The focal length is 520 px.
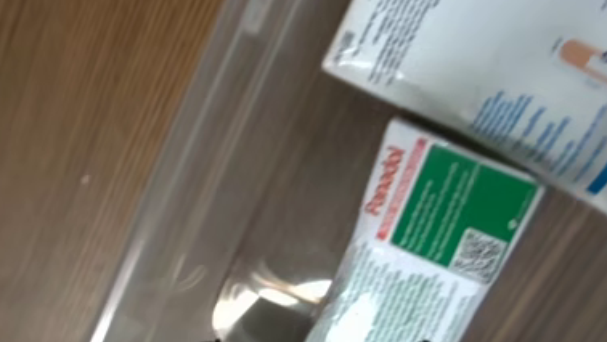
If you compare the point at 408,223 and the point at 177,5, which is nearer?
the point at 408,223

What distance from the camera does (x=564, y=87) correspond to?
138mm

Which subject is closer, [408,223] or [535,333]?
[408,223]

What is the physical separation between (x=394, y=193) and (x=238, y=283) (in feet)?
0.297

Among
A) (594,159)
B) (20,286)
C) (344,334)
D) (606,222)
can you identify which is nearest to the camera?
(594,159)

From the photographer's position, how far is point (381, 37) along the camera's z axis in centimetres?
14.5

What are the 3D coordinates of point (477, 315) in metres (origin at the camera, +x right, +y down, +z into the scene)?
(0.068, 0.056, 0.199)

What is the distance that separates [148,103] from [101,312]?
94 millimetres

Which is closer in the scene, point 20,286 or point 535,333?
point 535,333

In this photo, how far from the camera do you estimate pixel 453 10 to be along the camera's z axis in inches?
5.55

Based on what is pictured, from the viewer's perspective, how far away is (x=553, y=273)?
0.630 feet

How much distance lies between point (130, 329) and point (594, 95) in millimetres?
198

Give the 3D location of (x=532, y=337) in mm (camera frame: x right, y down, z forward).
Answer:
(89, 65, 197)

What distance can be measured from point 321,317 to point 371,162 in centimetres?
6.1

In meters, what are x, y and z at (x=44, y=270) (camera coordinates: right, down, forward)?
(-0.113, 0.043, 0.229)

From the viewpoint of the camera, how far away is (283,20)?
0.195m

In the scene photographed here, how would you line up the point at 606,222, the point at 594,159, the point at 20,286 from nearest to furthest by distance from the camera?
the point at 594,159, the point at 606,222, the point at 20,286

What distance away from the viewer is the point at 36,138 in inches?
8.67

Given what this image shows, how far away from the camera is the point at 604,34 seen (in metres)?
0.135

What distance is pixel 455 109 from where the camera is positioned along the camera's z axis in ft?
0.474

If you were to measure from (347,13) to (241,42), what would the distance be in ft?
0.208

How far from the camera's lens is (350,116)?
196 mm

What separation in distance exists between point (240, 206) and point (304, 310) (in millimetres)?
50
